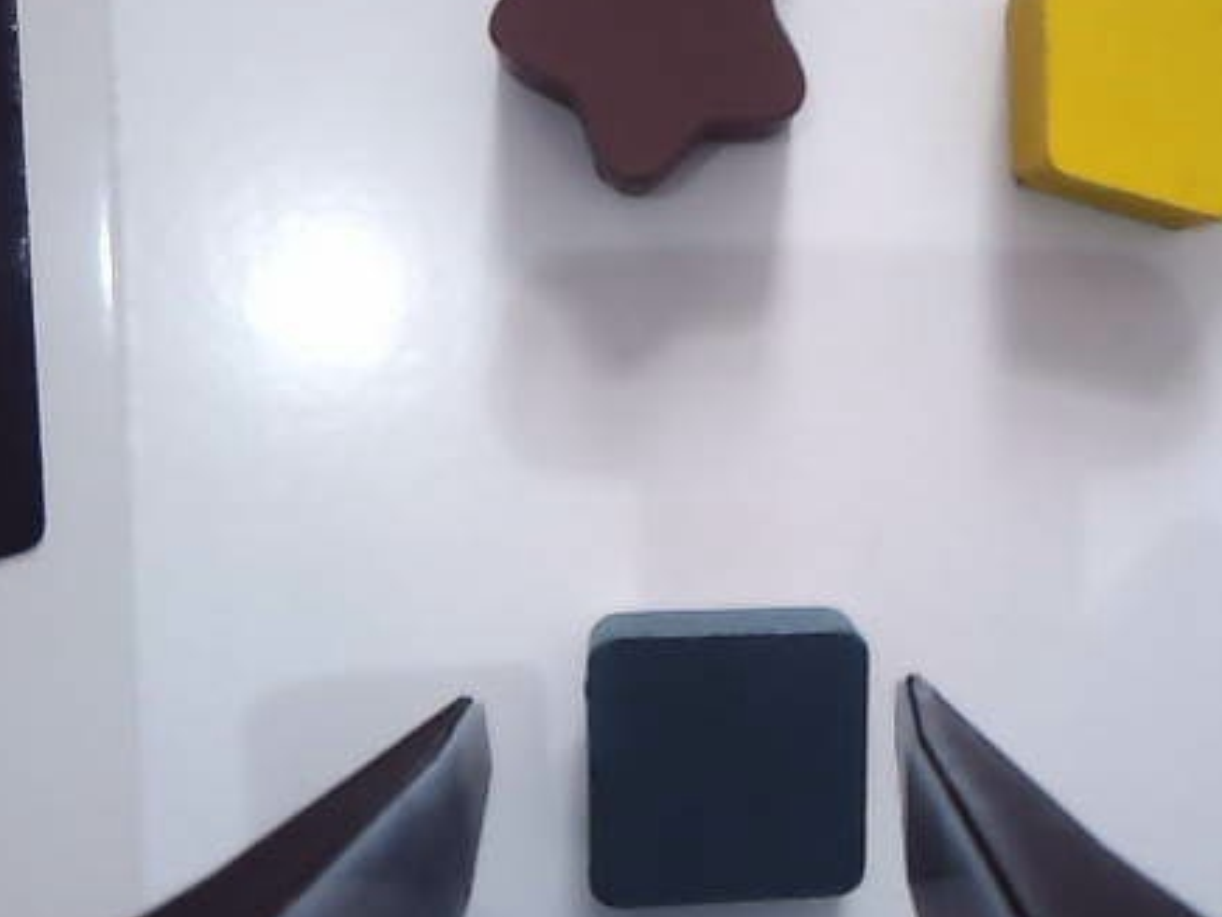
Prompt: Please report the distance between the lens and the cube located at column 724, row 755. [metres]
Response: 0.151 m

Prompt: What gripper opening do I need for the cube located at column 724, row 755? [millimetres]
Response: 33 mm

